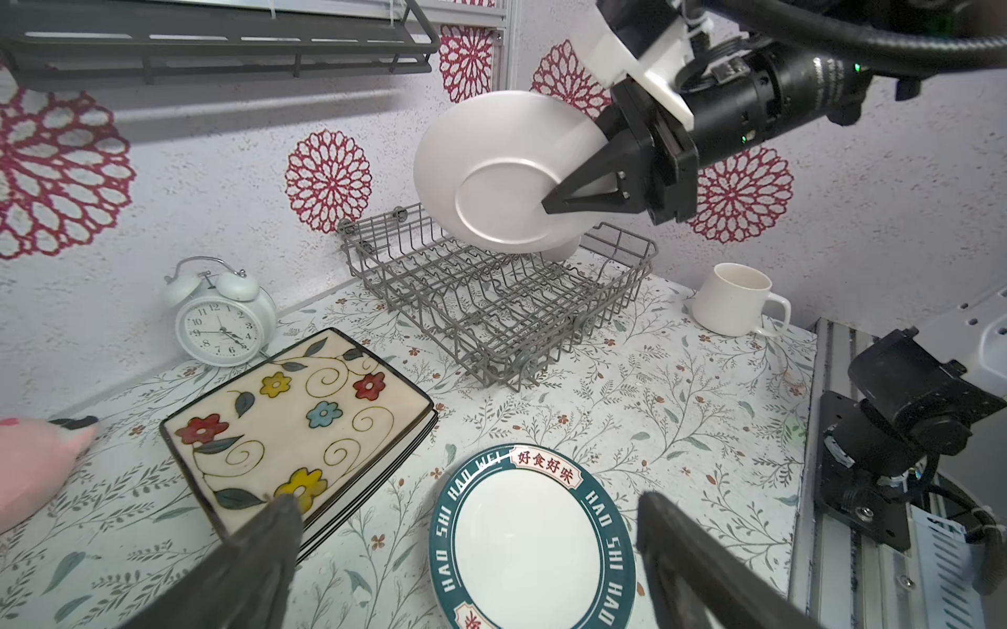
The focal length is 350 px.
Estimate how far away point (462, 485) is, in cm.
36.1
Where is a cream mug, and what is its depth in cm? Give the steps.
Position in the image: (729, 302)
Edges: (733, 336), (755, 269)
Apparent size = sqrt((755 - 733)^2 + (336 - 269)^2) = 71 px
Physical size: about 11.0 cm
Distance from the camera = focal length * physical size / apparent size = 350 * 11.0 / 71 = 54.2 cm
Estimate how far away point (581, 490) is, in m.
0.362
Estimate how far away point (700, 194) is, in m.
0.689
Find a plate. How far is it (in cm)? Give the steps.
Position in the image: (505, 145)
Edges: (413, 169), (569, 173)
Apparent size = sqrt((569 - 413)^2 + (173 - 169)^2) = 156 px
Physical size: about 12.9 cm
Distance from the camera = focal length * physical size / apparent size = 350 * 12.9 / 156 = 28.9 cm
